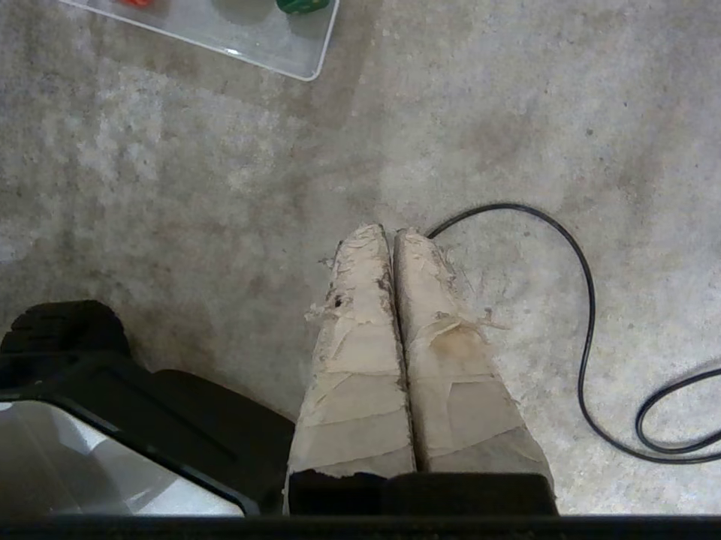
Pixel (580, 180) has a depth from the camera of 50 centimeters.
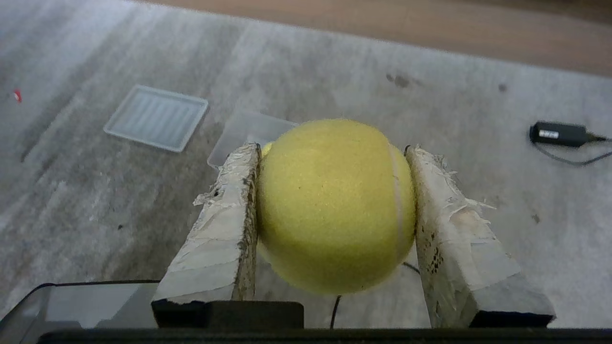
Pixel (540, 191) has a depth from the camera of 74 centimeters.
